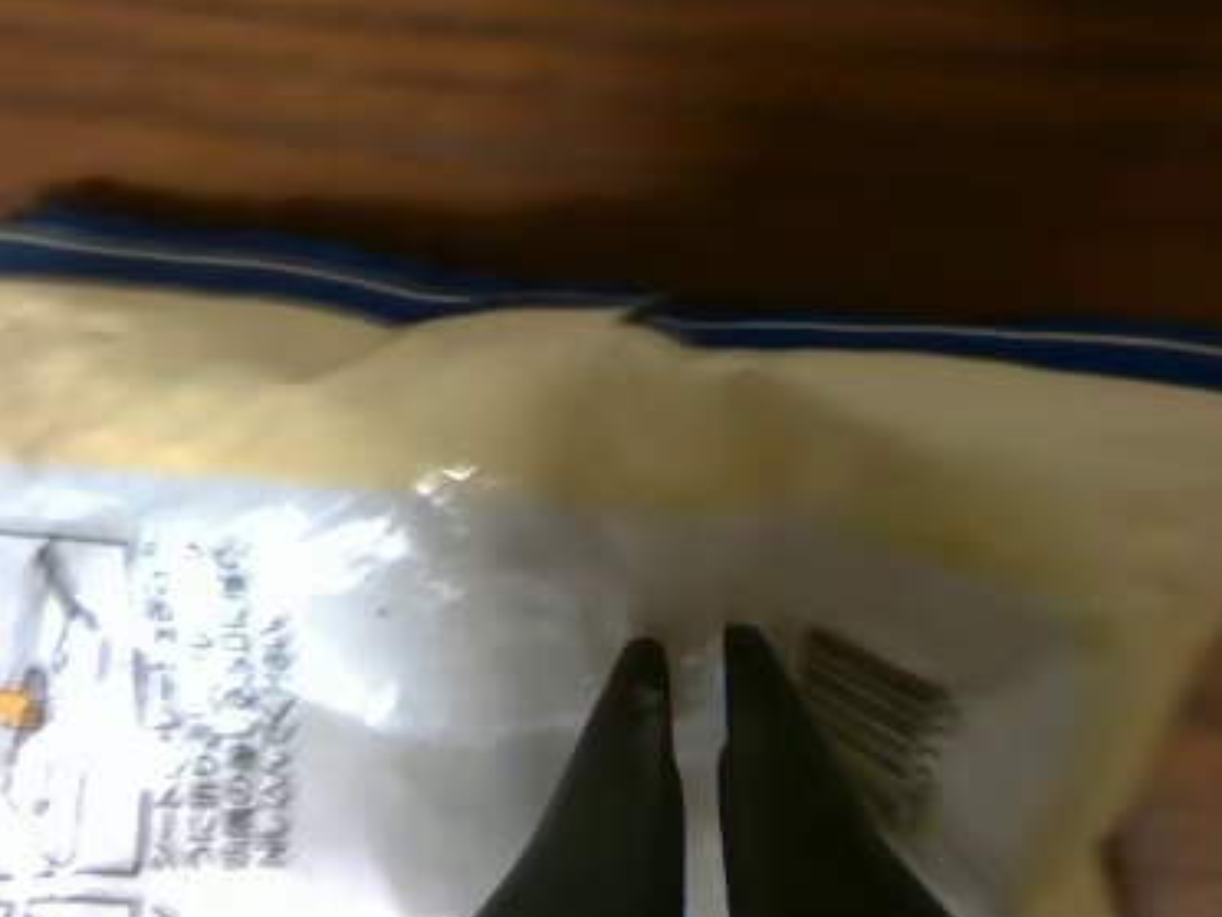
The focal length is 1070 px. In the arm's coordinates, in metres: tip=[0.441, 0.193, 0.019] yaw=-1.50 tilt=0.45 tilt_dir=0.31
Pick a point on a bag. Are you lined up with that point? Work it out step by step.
Bag: pixel (362, 478)
Spot straight below the gripper: (696, 650)
Gap right in the picture ≈ -0.031 m
Gap up in the picture ≈ 0.021 m
Picture right, in the arm's axes = (cos(yaw), sin(yaw)) = (cos(-1.50), sin(-1.50)) = (0.071, -0.997)
Picture up, in the arm's axes = (-sin(yaw), cos(yaw)) = (0.997, 0.071)
Move = gap right · picture right + gap up · picture up = -0.031 · (0.071, -0.997) + 0.021 · (0.997, 0.071) = (0.019, 0.032) m
Target = tip + move = (0.441, 0.193) + (0.019, 0.032) = (0.460, 0.225) m
Length of the move = √(0.019² + 0.032²) = 0.037 m
Lined up (within 0.02 m)? 0.037 ≥ 0.02, so no
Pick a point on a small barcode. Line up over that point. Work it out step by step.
Small barcode: pixel (882, 708)
Spot straight below the gripper: (696, 650)
Gap right in the picture ≈ 0.020 m
Gap up in the picture ≈ -0.003 m
Picture right, in the arm's axes = (cos(yaw), sin(yaw)) = (cos(-1.50), sin(-1.50)) = (0.071, -0.997)
Picture up, in the arm's axes = (-sin(yaw), cos(yaw)) = (0.997, 0.071)
Move = gap right · picture right + gap up · picture up = 0.020 · (0.071, -0.997) + (-0.003) · (0.997, 0.071) = (-0.002, -0.020) m
Target = tip + move = (0.441, 0.193) + (-0.002, -0.020) = (0.439, 0.173) m
Length of the move = √((-0.002)² + (-0.020)²) = 0.02010 m
Lined up to begin with (within 0.02 m)? 0.02010 ≥ 0.02, so no
